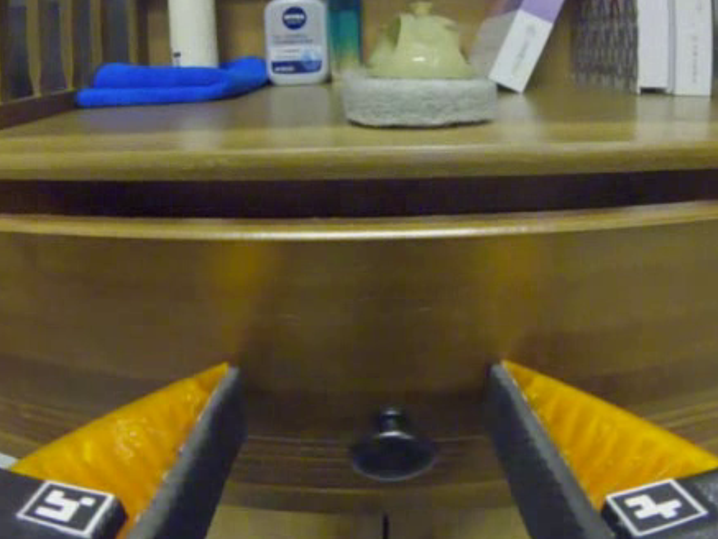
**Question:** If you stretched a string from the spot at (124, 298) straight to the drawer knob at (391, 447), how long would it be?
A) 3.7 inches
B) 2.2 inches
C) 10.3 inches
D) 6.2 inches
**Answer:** A)

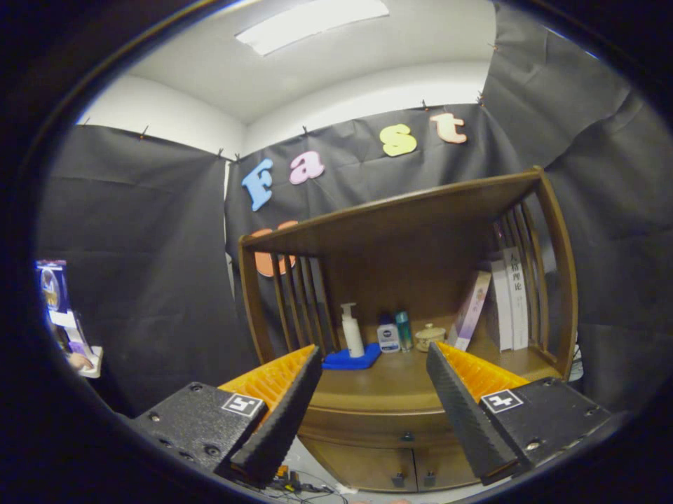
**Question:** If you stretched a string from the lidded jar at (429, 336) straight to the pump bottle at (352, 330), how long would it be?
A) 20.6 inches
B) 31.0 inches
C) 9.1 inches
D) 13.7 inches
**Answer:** C)

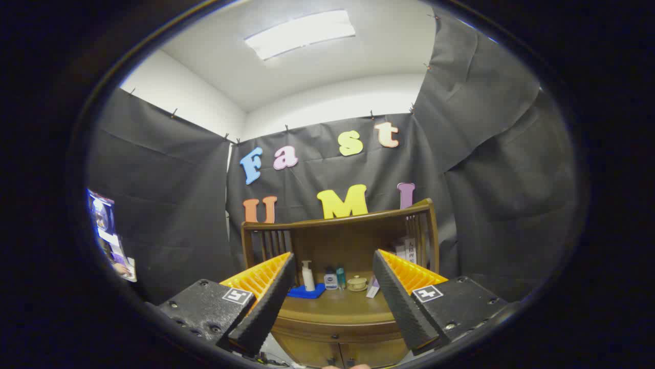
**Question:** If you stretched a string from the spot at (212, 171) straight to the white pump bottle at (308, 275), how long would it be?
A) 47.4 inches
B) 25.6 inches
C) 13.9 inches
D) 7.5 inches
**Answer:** A)

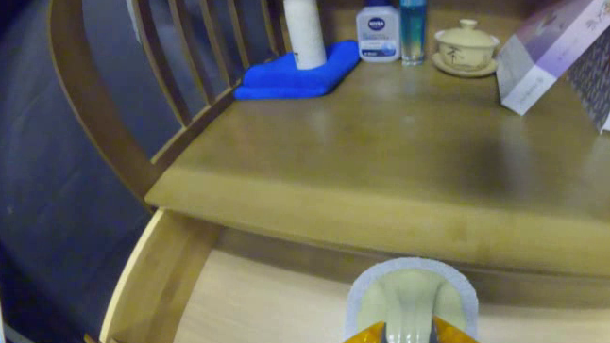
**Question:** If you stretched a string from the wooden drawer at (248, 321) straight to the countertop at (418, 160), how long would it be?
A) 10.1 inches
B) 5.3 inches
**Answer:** A)

